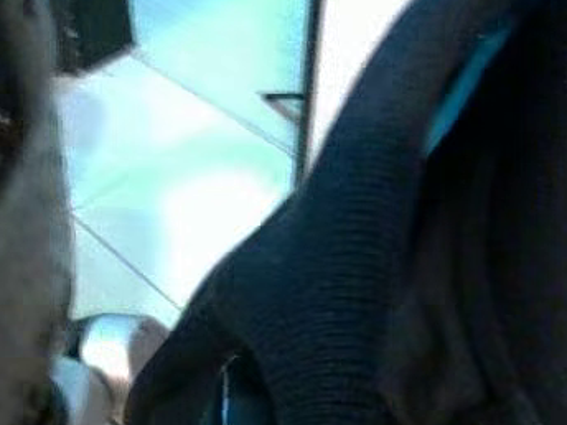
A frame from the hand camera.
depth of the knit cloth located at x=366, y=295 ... 2.8 inches
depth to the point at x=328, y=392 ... 2.6 inches
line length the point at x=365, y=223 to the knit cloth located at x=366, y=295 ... 0.4 inches
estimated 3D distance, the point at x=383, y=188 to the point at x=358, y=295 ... 0.6 inches
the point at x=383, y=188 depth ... 3.1 inches
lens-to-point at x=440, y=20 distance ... 3.8 inches
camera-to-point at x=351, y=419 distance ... 2.6 inches
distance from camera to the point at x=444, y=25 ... 3.8 inches
